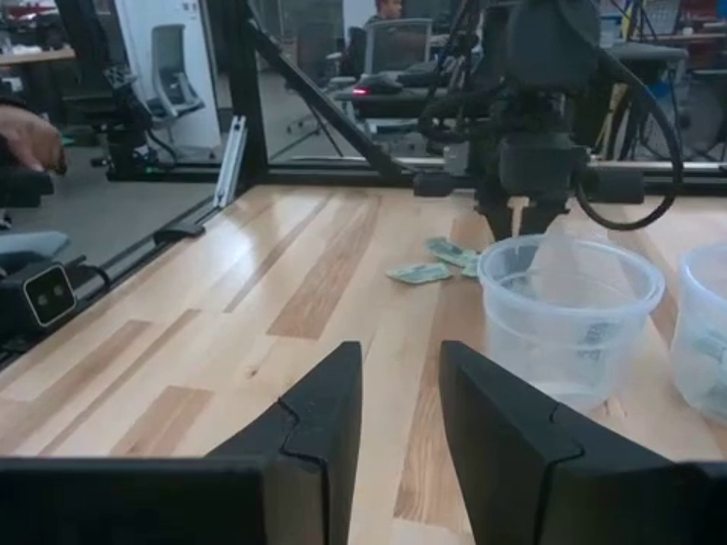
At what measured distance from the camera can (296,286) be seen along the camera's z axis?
1.579ft

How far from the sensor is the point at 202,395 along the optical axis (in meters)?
0.341

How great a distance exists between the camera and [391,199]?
0.711m

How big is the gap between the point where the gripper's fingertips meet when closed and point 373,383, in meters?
0.247

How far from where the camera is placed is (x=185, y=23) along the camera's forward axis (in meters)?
3.338

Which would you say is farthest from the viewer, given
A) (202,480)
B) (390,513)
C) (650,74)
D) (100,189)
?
(650,74)

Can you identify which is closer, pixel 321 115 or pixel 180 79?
pixel 321 115

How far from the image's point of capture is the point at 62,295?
426mm

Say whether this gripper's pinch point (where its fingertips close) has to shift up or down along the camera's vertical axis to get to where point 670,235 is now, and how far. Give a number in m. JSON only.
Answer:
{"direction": "up", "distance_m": 0.061}

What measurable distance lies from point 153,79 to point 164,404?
11.466 ft

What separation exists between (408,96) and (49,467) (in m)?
1.266

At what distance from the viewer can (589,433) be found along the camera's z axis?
0.066m

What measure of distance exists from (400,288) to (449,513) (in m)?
0.242

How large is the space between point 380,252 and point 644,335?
26.4cm

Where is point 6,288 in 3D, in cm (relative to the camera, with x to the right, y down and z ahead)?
(-28.9, 1.3, 39.1)

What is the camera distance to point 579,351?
280mm

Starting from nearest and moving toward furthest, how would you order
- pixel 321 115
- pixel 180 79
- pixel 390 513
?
pixel 390 513 < pixel 321 115 < pixel 180 79

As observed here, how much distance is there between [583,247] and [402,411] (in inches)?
6.53

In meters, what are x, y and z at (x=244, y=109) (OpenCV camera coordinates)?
(-0.178, -0.243, 0.734)

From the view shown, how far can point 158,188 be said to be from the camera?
2.690 ft

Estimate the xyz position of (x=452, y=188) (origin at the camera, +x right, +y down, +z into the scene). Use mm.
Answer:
(74, -71, 418)

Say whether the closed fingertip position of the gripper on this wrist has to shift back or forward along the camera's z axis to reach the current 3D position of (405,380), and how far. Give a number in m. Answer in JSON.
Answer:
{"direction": "forward", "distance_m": 0.240}

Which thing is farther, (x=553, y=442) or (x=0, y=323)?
(x=0, y=323)

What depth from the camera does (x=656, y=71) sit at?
110.1cm

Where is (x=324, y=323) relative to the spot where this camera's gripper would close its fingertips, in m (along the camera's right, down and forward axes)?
(-0.041, 0.024, 0.311)

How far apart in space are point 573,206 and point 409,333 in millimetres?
369

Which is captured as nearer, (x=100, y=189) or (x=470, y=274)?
(x=470, y=274)
